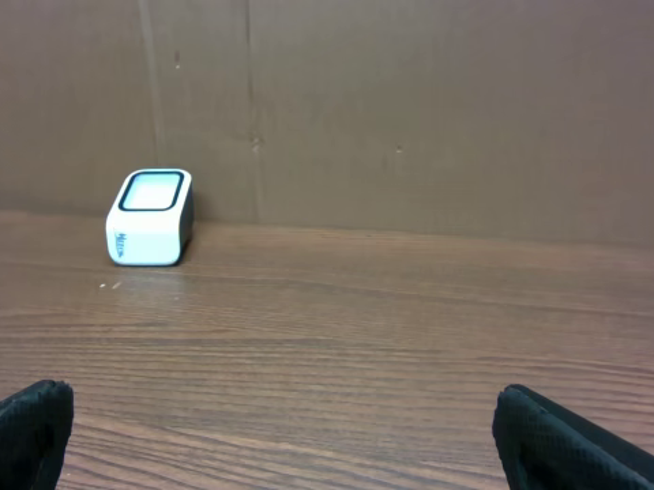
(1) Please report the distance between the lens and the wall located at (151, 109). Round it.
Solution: 59 cm.
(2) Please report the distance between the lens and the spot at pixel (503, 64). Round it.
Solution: 52 cm.
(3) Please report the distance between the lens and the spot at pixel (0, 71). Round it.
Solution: 60 cm.
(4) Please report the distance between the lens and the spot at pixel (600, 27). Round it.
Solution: 50 cm.
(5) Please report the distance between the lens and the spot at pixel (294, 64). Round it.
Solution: 55 cm.
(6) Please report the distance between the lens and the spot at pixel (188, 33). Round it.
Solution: 54 cm.
